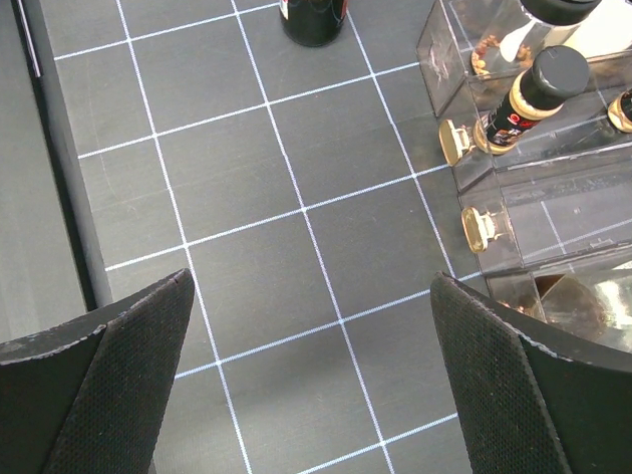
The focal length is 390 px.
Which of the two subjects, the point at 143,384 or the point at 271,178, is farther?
the point at 271,178

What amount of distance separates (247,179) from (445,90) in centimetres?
19.6

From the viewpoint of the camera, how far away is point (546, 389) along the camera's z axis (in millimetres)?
76

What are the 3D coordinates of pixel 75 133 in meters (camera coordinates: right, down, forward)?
(-0.221, -0.096, 0.358)

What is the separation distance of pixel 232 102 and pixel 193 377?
0.815 ft

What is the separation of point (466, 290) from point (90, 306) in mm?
320

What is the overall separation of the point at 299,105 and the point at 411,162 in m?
0.120

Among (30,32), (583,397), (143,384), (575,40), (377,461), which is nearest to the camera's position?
(583,397)

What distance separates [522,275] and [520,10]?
8.29 inches

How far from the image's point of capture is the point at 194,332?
1.085 feet

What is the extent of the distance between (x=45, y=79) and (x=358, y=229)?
33.0 cm

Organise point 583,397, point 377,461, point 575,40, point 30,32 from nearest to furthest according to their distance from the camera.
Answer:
point 583,397, point 377,461, point 575,40, point 30,32

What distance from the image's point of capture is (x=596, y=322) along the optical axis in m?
0.297

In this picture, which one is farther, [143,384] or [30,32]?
[30,32]

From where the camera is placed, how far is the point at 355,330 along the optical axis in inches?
13.28

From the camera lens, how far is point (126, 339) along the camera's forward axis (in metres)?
0.099

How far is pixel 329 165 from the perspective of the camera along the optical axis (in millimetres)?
365

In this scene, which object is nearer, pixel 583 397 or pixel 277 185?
pixel 583 397

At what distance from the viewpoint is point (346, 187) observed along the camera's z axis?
362mm

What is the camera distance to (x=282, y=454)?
316 mm

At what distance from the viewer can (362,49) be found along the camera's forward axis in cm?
39.0

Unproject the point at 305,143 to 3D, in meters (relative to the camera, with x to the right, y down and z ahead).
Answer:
(-0.010, -0.088, 0.368)

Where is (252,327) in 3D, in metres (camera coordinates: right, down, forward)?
(-0.054, 0.077, 0.334)
